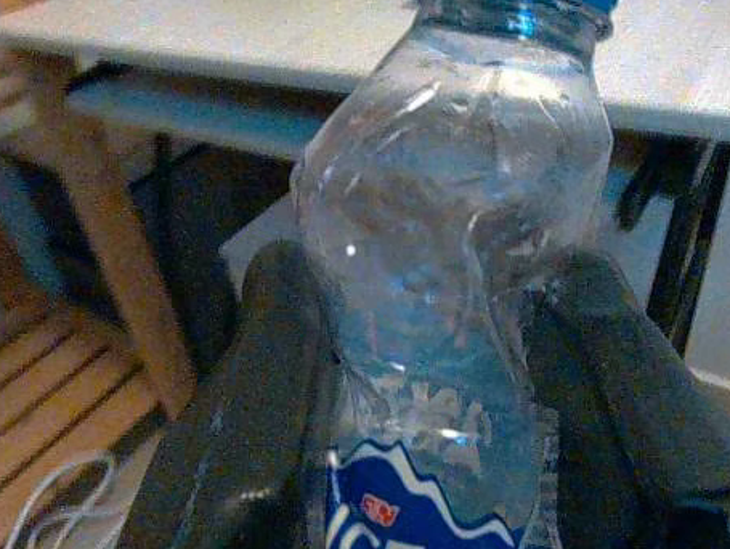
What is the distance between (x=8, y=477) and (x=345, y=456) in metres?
1.00

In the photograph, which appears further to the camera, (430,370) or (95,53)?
(95,53)

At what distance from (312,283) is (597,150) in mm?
41

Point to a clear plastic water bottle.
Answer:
(456,246)

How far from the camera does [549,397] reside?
0.274ft

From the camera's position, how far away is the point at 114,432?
3.101ft

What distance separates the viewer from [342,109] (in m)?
0.09

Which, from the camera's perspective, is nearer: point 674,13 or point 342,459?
point 342,459

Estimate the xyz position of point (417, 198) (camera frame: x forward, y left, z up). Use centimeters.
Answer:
(7.9, -0.6, 0.9)

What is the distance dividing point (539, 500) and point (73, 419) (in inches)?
39.55

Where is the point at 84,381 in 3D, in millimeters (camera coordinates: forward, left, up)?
(1020, 429, -162)

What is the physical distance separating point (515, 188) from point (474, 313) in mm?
16

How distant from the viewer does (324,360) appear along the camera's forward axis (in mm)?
79

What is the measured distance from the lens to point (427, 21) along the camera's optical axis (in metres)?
0.08

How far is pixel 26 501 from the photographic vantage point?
0.88 meters

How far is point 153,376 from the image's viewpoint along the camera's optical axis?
3.061 ft

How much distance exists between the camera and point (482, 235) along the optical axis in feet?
0.26

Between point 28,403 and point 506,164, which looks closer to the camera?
point 506,164
